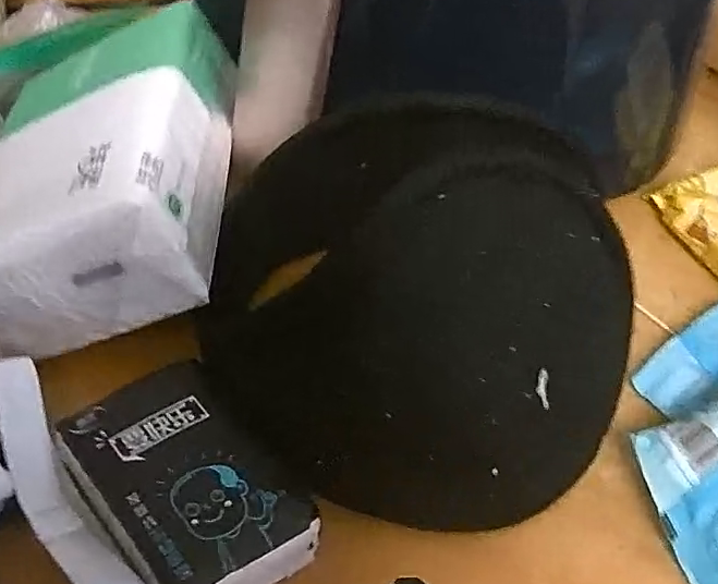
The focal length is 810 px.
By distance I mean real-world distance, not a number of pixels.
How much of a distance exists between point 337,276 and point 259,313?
0.100 feet

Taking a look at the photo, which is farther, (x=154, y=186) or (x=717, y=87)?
(x=717, y=87)

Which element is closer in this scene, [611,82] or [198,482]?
[198,482]

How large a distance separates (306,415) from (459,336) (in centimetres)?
5.0

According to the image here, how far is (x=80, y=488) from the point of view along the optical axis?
0.227 m

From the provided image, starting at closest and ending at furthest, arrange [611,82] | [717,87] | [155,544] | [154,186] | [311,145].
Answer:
1. [155,544]
2. [154,186]
3. [311,145]
4. [611,82]
5. [717,87]

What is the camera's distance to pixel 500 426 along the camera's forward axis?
9.30 inches

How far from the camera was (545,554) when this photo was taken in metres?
0.249

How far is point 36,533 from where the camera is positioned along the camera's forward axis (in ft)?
0.700

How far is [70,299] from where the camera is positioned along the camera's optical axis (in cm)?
24.6

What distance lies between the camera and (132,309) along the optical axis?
0.822ft

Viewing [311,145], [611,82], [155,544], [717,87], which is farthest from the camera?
[717,87]

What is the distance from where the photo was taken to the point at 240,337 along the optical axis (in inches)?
9.63

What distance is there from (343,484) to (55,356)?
0.115 m

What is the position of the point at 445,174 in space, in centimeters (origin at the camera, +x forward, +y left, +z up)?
(22.0, -2.4, 3.2)

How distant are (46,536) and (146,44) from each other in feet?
0.601

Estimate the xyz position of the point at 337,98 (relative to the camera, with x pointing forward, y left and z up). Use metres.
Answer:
(0.315, 0.007, 0.076)

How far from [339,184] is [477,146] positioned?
43mm

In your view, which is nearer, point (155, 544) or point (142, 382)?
point (155, 544)

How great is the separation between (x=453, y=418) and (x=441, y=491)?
2.5cm

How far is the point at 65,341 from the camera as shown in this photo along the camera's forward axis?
0.855 ft

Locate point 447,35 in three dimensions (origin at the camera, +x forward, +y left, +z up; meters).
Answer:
(0.299, -0.036, 0.097)

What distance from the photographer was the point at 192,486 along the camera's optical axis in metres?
0.220
